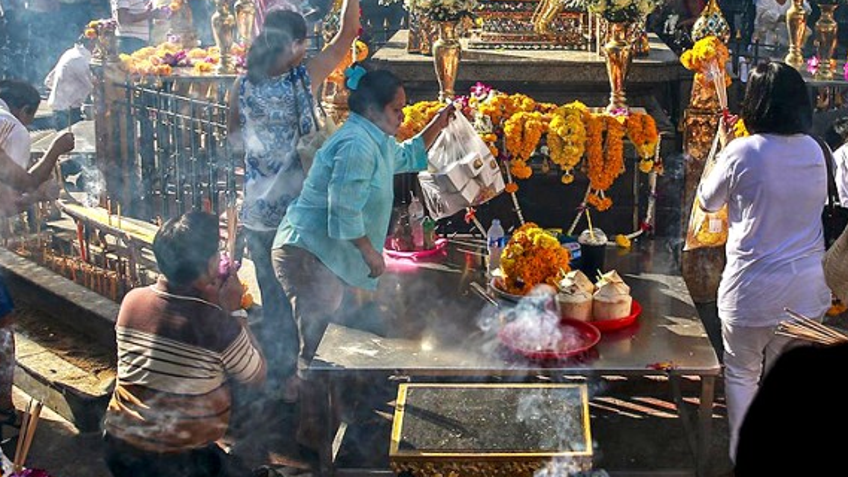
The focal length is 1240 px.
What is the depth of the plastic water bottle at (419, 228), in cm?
692.6
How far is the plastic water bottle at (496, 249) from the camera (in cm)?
648.0
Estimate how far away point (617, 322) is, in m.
5.730
